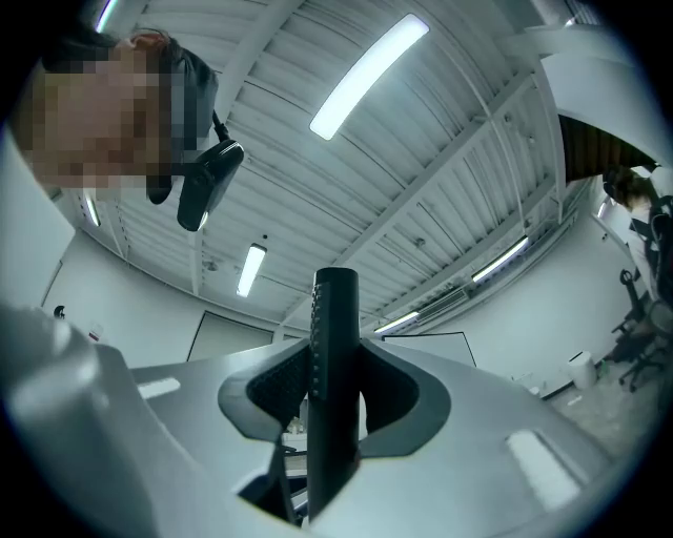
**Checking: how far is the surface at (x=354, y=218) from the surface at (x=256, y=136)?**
133.5 cm

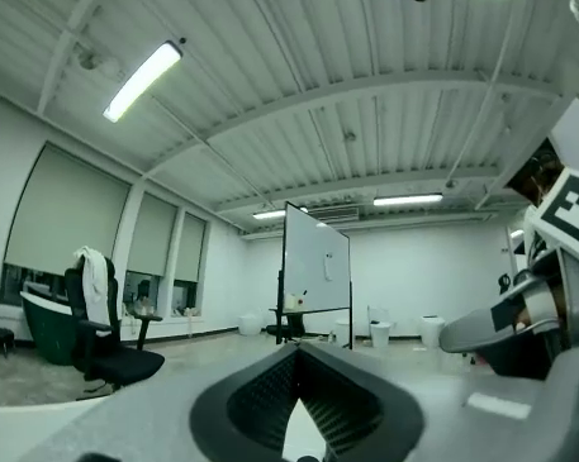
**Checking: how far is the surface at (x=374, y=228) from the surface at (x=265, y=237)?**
278.1 cm

